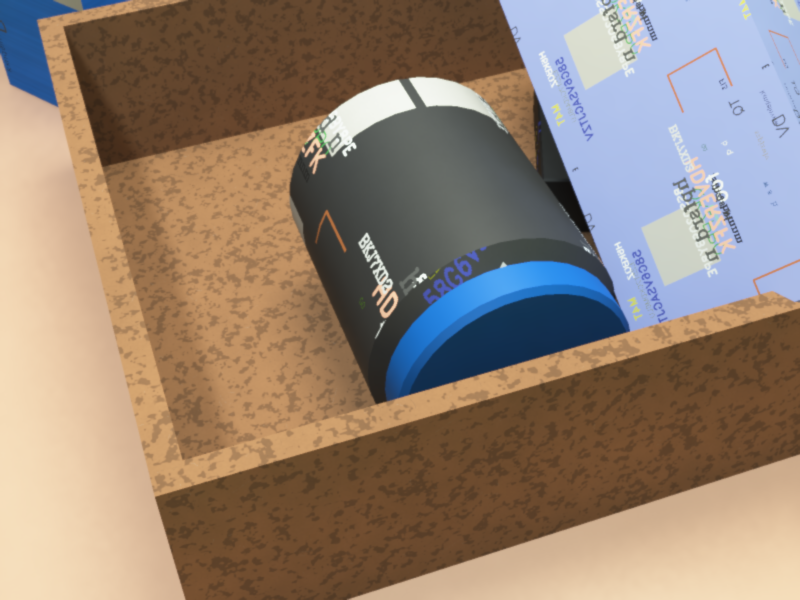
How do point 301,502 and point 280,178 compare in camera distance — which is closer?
point 301,502

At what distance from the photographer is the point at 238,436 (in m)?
0.43

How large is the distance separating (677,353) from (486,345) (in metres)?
0.06

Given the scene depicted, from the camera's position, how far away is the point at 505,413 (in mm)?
347

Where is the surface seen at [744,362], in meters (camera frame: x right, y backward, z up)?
(0.104, -0.370, -0.019)

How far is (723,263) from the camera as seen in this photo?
376 millimetres

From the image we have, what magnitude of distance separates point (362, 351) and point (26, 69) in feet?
0.94

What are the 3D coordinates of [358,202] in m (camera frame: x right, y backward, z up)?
(-0.014, -0.401, 0.032)

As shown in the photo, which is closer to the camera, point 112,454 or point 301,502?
point 301,502

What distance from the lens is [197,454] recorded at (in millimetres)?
424

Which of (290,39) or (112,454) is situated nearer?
(112,454)

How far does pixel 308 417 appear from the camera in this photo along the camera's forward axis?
434mm

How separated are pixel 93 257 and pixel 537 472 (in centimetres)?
22.8

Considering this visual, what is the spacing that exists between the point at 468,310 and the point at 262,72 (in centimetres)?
22.9

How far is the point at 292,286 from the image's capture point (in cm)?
48.4

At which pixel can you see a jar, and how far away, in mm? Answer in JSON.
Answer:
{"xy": [442, 241], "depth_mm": 371}

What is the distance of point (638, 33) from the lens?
389 millimetres

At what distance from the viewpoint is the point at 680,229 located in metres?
0.38
